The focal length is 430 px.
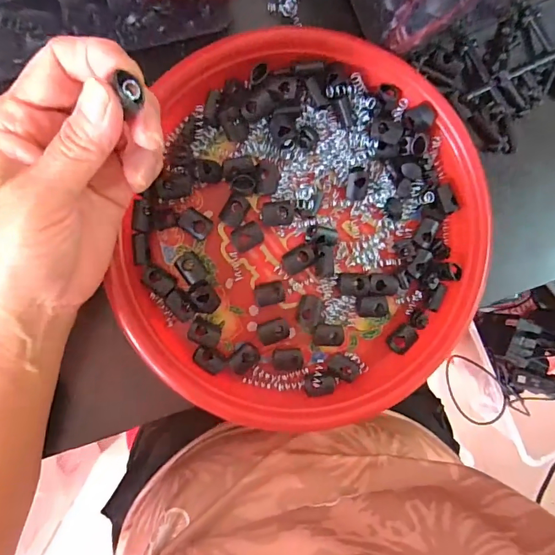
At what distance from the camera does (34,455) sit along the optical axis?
253 mm

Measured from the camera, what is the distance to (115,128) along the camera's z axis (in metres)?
0.168

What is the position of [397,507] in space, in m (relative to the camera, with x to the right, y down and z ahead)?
(0.071, 0.136, 0.254)

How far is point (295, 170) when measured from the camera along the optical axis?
27.5 centimetres

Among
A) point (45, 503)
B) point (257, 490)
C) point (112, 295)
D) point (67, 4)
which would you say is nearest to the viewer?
point (67, 4)

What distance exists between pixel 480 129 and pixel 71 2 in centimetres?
26.1

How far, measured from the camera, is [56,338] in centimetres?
22.7

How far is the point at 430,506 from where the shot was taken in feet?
0.786

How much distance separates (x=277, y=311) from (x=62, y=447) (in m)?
0.163

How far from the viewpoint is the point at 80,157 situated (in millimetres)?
169

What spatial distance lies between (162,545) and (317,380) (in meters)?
0.165

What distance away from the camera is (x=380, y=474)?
299 millimetres

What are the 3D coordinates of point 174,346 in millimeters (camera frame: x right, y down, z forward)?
(-64, 43, 267)

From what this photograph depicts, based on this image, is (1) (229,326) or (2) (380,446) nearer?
(1) (229,326)

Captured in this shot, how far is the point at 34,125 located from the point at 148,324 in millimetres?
123

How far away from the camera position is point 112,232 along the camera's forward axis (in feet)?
0.752

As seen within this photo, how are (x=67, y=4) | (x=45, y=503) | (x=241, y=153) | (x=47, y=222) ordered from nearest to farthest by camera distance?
(x=47, y=222)
(x=67, y=4)
(x=241, y=153)
(x=45, y=503)

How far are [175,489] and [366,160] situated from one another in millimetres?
275

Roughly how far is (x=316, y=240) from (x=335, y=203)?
0.096 ft

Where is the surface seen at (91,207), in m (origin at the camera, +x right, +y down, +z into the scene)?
(-0.094, -0.035, 0.217)

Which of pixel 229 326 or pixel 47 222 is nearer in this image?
pixel 47 222

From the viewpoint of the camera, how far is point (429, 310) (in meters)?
0.295

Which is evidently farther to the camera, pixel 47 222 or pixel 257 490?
pixel 257 490
